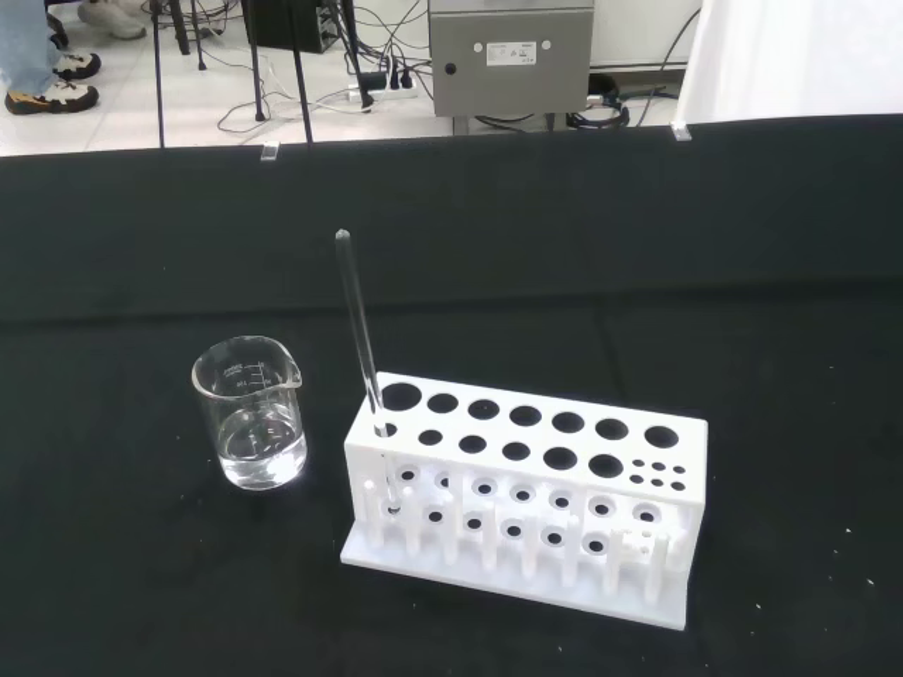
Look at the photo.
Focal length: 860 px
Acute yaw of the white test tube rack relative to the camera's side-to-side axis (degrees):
15
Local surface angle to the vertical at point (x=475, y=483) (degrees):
6
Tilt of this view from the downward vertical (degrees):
50
